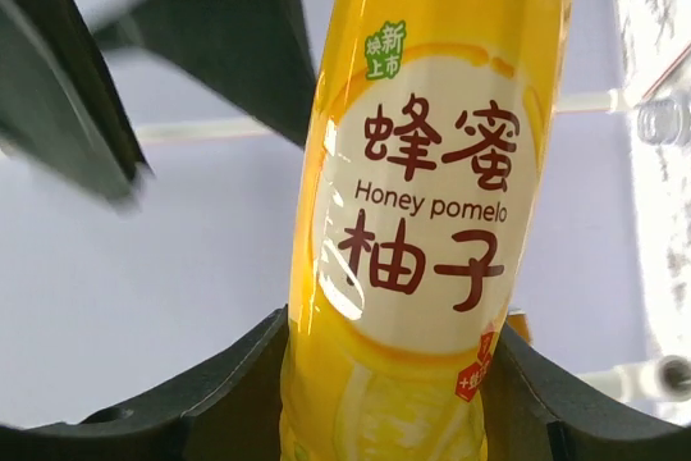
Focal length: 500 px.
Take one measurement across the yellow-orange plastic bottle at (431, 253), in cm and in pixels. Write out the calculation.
Physical size: about 4.7 cm
Endpoints: (297, 231), (516, 267)
Size in the image = sqrt((516 - 297)^2 + (267 - 231)^2) = 222 px
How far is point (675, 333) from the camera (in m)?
0.66
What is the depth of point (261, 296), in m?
0.71
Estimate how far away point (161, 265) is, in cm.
71.3
